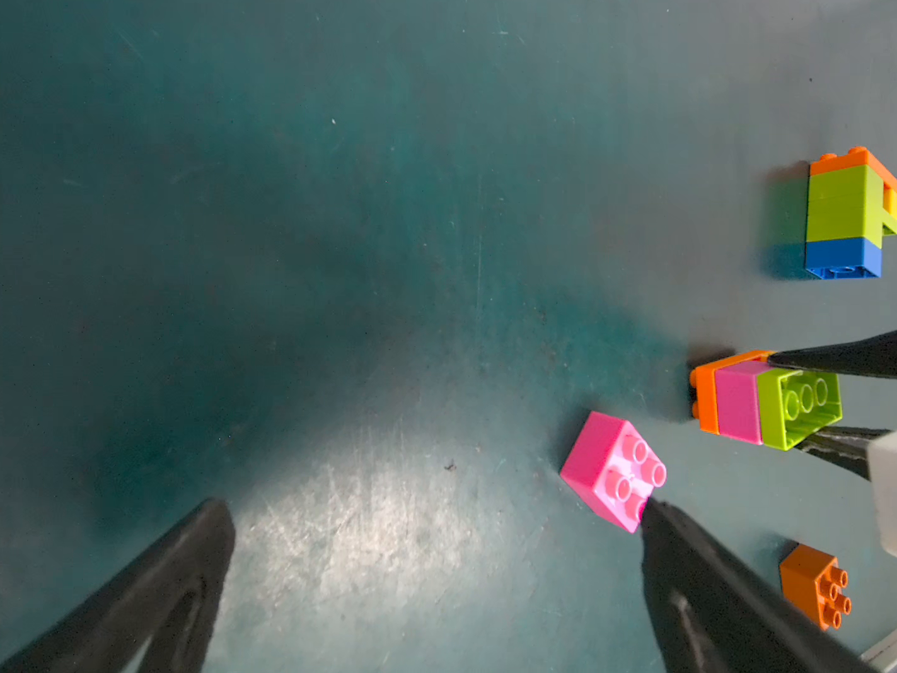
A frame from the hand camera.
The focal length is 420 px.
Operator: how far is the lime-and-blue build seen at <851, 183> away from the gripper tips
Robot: approx. 351 mm
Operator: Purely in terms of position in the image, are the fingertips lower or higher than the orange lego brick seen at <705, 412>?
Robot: lower
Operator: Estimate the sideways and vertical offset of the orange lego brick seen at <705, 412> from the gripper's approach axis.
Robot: 136 mm right, 62 mm down
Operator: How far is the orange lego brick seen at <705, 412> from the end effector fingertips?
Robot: approx. 182 mm
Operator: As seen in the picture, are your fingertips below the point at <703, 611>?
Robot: no
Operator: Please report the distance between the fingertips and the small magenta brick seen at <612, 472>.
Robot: approx. 100 mm
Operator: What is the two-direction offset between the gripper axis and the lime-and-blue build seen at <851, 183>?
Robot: 275 mm right, 20 mm up
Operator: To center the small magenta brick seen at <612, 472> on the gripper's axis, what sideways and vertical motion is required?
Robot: 68 mm right, 48 mm down
